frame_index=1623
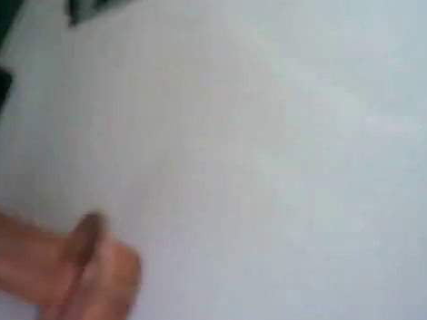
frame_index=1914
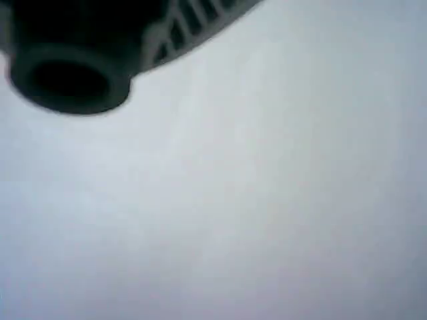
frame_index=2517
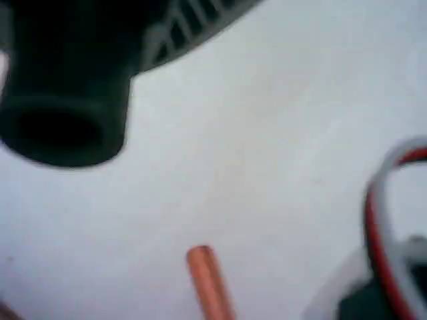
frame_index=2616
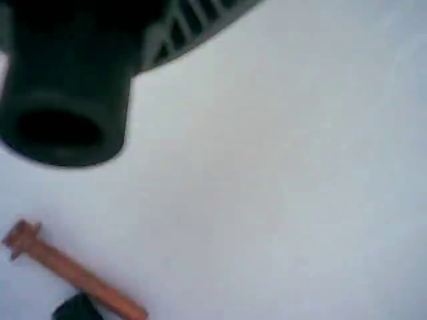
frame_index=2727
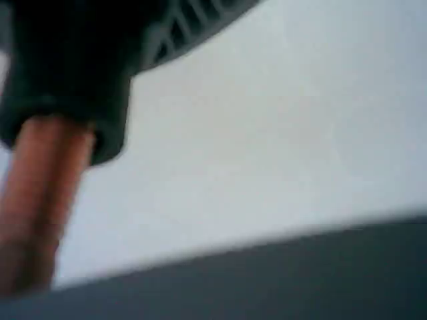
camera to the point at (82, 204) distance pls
11.0 inches
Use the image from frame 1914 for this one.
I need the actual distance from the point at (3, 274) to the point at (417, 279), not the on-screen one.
13.3 inches
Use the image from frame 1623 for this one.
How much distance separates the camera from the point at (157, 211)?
6.3 inches
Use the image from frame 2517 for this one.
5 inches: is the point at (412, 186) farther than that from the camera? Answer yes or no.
yes
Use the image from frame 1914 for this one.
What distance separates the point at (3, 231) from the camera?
9.2 inches
